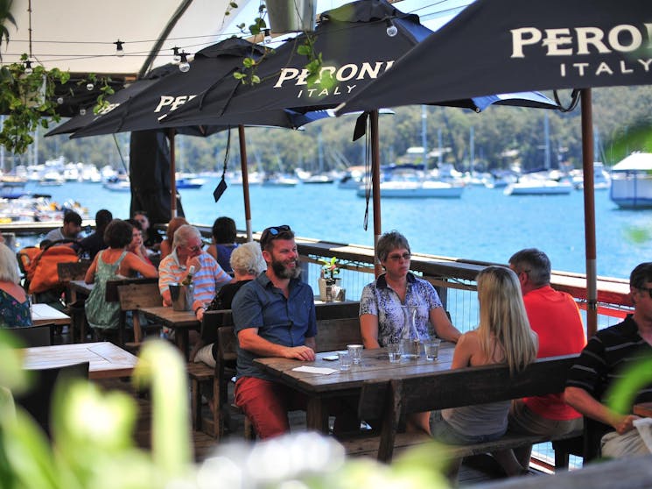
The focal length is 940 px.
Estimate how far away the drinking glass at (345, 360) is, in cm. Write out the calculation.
Edges: (343, 350), (345, 370)
Physical span ≈ 9.2 cm
Apparent span = √((345 - 343)² + (370 - 350)²) = 20 px
Distance from the camera = focal length × physical span / apparent span = 940 × 9.2 / 20 = 432.4 cm
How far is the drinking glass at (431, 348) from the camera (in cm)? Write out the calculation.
Edges: (431, 338), (431, 361)
Physical span ≈ 10.4 cm
Apparent span = 361 - 338 = 23 px
Distance from the camera = focal length × physical span / apparent span = 940 × 10.4 / 23 = 425.0 cm
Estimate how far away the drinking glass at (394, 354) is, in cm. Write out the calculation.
Edges: (392, 343), (395, 362)
Physical span ≈ 9.4 cm
Apparent span = √((395 - 392)² + (362 - 343)²) = 19 px
Distance from the camera = focal length × physical span / apparent span = 940 × 9.4 / 19 = 465.1 cm
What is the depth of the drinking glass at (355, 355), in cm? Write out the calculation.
Edges: (355, 344), (355, 364)
Physical span ≈ 9.4 cm
Apparent span = 364 - 344 = 20 px
Distance from the camera = focal length × physical span / apparent span = 940 × 9.4 / 20 = 441.8 cm
